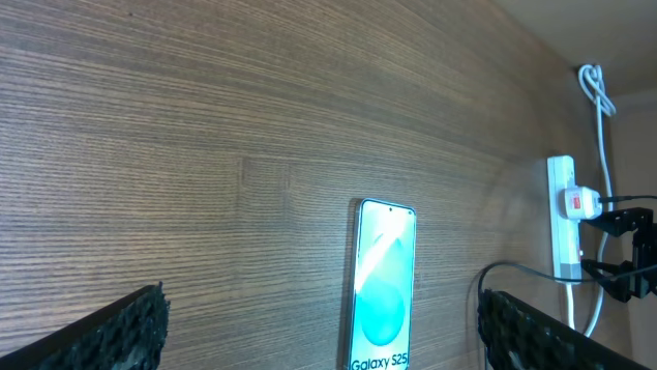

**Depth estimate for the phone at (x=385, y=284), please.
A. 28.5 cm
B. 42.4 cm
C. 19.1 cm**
A.

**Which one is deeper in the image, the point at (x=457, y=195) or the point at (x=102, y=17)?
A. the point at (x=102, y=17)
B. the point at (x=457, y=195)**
B.

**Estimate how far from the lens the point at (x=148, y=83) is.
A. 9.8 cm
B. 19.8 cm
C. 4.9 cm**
B.

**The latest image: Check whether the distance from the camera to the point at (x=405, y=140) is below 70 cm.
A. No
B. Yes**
B.

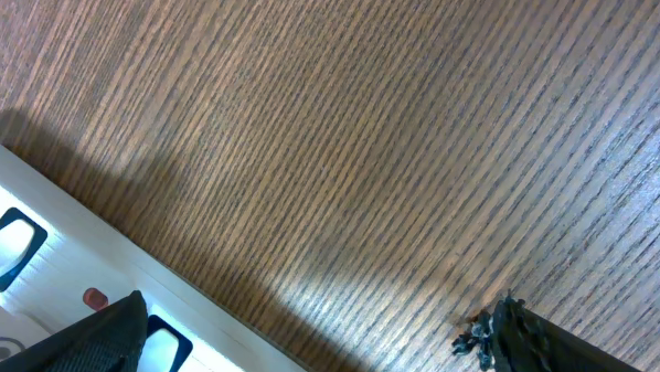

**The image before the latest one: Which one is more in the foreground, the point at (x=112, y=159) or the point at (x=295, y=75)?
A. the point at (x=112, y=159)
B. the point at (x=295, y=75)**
A.

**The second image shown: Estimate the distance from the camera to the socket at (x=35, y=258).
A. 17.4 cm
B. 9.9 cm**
B.

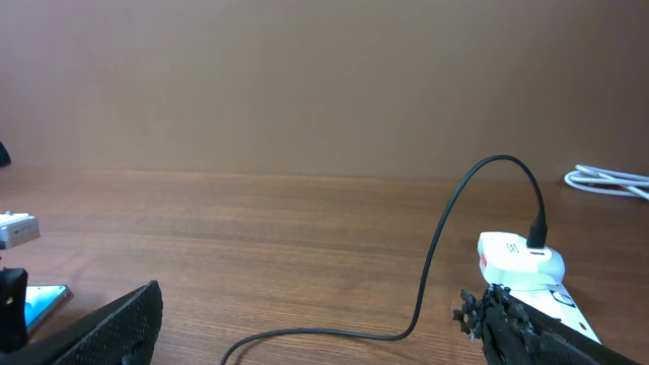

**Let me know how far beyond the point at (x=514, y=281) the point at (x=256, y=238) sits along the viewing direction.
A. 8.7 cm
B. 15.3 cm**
B.

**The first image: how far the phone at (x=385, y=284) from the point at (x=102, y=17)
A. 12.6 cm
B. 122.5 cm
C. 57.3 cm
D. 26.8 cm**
D.

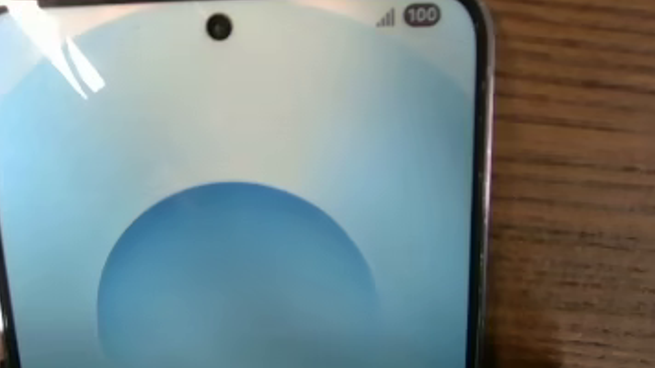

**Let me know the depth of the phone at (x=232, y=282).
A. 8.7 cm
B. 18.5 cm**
A.

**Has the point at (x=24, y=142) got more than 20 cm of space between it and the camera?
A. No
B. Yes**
A.

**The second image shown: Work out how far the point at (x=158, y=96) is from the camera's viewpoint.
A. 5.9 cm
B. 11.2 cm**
B.

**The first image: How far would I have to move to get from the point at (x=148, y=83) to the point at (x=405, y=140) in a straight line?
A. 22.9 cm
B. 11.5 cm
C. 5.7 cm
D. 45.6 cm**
A.

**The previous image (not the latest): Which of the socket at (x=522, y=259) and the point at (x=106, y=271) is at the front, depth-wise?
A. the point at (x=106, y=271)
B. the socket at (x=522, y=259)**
B.

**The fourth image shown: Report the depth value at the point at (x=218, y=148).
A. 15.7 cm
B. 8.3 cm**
B.

